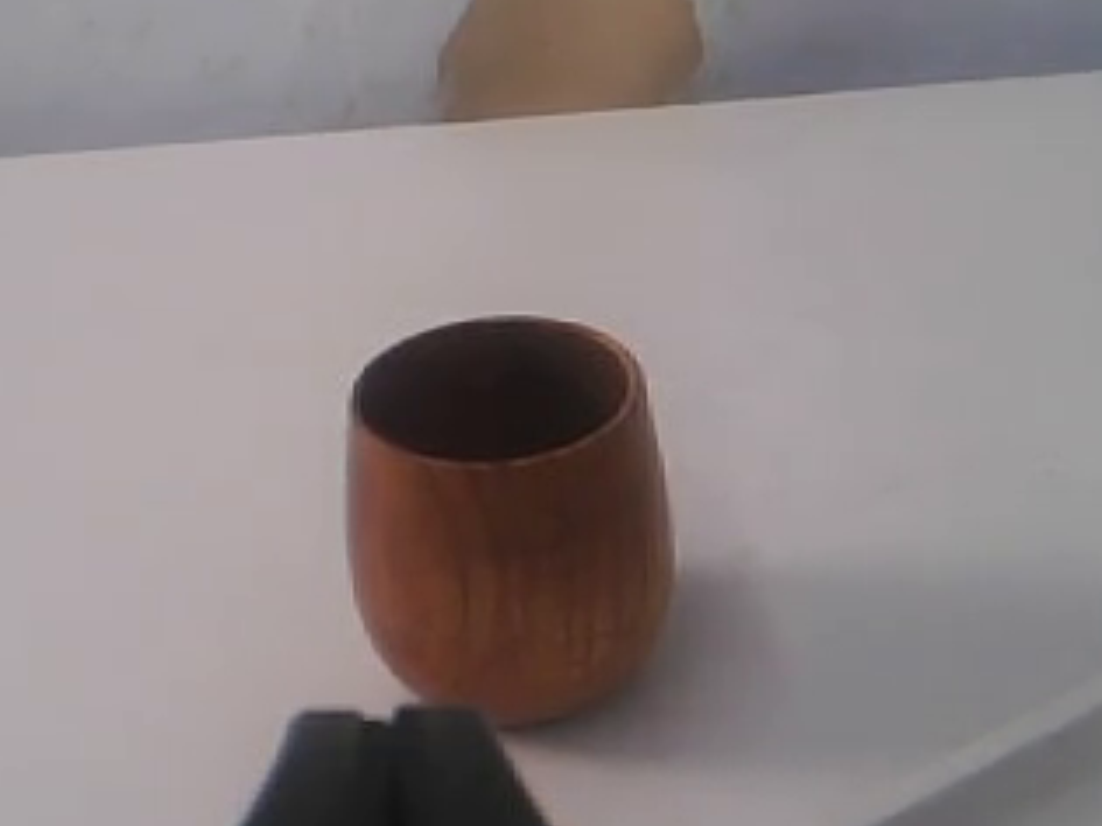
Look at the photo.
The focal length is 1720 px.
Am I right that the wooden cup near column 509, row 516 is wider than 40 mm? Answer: Yes.
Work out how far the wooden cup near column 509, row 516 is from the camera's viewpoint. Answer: 14.1 in.
